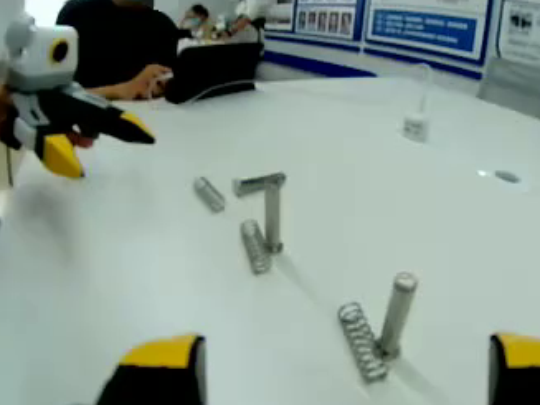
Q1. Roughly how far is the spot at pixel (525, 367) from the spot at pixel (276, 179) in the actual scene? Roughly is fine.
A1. 8 inches

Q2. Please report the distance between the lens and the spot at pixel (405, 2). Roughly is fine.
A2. 88 inches

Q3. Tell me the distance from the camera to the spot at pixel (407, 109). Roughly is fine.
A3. 27 inches

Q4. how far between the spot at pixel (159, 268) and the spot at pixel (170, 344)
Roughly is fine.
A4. 4 inches

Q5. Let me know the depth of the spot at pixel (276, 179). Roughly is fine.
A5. 10 inches

